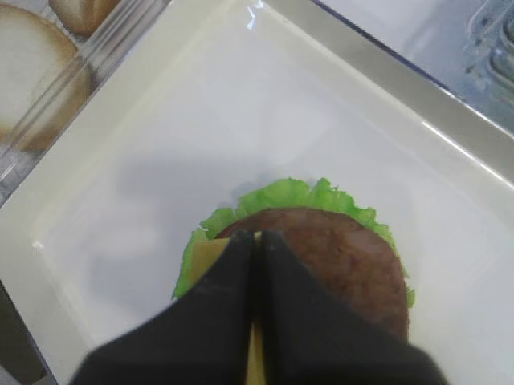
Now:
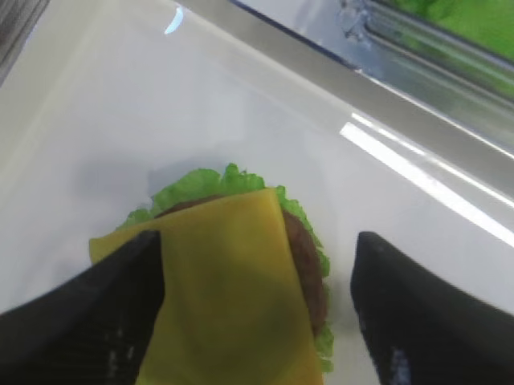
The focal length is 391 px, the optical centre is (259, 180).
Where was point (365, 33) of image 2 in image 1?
[489, 70]
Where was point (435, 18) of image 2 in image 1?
out of view
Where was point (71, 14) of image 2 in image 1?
[182, 16]
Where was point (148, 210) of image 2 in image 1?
[233, 211]
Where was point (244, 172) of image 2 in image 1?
[335, 188]
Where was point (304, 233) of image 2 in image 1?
[395, 261]
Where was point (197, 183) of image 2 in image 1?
[285, 192]
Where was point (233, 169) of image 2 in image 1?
[325, 184]
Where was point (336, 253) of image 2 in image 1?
[414, 283]
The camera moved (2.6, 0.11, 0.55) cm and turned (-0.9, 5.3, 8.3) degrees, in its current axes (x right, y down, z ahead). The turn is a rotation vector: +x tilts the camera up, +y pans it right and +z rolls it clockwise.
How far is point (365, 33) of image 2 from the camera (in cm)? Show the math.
Match in image 1: (489, 70)
Lens distortion: small
With the camera's turn undone = (489, 70) rotated by (0.9, -5.3, -8.3) degrees = (426, 40)
Parallax in x = 426 - 365 = 61 px
Pixels from centre = 426 - 259 = 167 px
Depth = (focal length × move right - pixels from centre × move ahead) / parallax = (391 × 2.6 - 167 × 0.55) / 61 = (1016.6 - 91.85) / 61 = 924.75 / 61 = 15.2 cm
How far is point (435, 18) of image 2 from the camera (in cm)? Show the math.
Match in image 1: out of view, so can't triangulate
Estimated depth ≈ 14.7 cm
